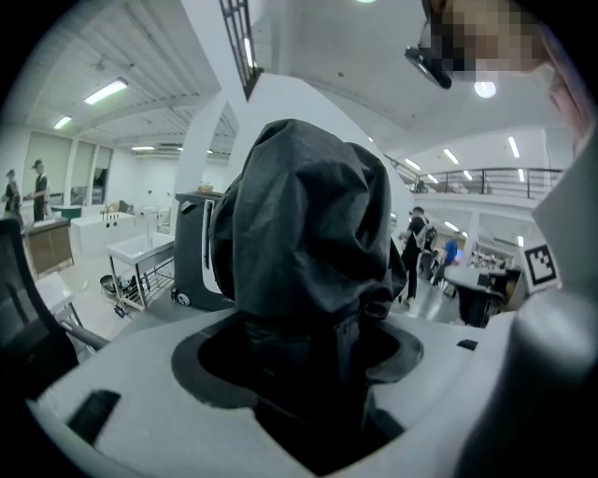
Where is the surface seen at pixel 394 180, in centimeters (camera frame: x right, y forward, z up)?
(206.2, 257.2, 123.6)

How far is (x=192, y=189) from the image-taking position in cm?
133.9

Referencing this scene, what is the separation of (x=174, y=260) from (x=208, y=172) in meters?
4.11

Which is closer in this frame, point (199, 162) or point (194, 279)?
point (194, 279)

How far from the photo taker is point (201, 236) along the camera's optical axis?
39.04 inches

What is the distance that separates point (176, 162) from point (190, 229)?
16.449 feet

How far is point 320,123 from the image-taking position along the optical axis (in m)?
2.12

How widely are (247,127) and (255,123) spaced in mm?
162

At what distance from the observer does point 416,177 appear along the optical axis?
4.38 m

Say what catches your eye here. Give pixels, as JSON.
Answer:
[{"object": "black folded umbrella", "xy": [308, 232]}]

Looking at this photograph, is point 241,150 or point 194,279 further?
point 241,150

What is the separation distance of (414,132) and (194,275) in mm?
8228

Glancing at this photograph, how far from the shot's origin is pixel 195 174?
1.32 meters

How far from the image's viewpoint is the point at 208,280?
105.2 cm

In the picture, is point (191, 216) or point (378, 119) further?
point (378, 119)

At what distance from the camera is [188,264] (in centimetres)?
101.2

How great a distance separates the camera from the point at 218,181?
13.084ft

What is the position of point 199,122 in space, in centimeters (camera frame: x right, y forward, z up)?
(-113.8, 114.4, 132.5)
